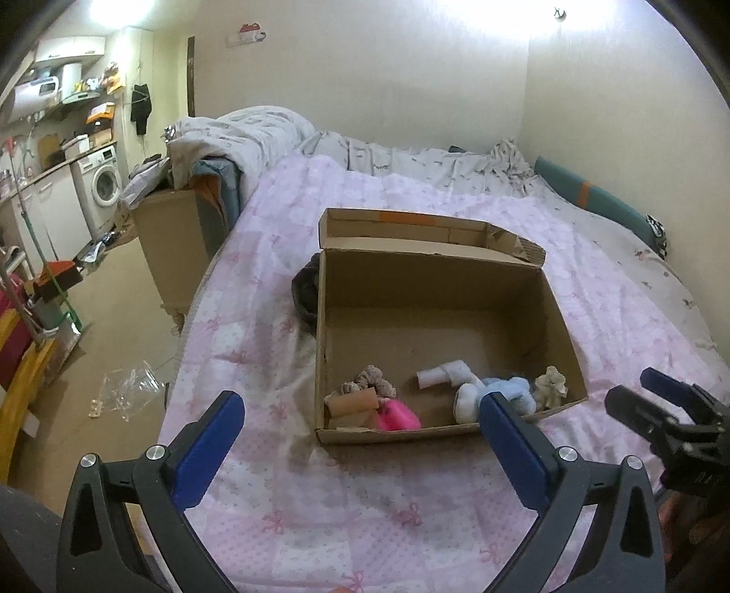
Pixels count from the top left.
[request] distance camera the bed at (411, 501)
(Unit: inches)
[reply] Somewhere near 8.3in.
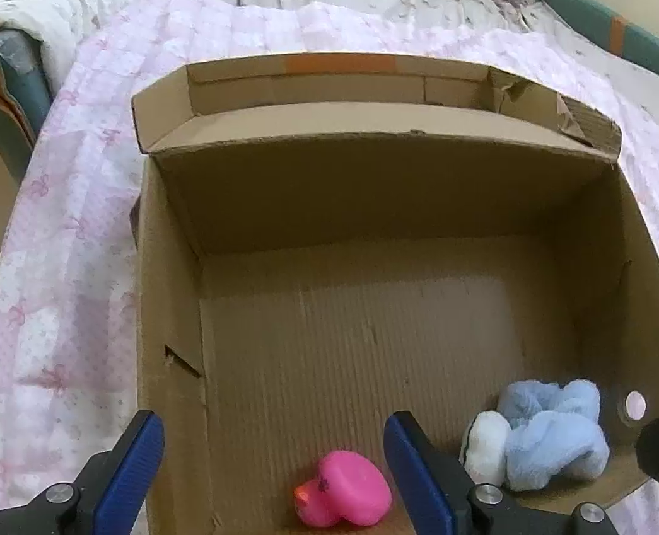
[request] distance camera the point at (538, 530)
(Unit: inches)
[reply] Somewhere near 2.4in.
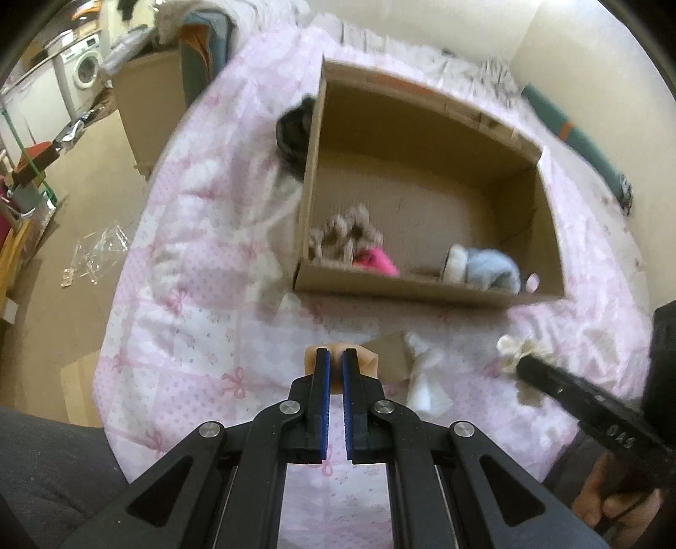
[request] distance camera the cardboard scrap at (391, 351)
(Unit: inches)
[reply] Somewhere near 8.3in.
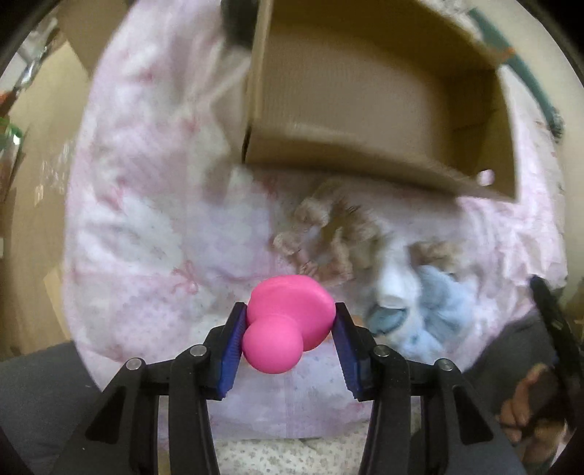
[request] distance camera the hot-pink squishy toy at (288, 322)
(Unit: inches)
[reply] Somewhere near 3.8in.
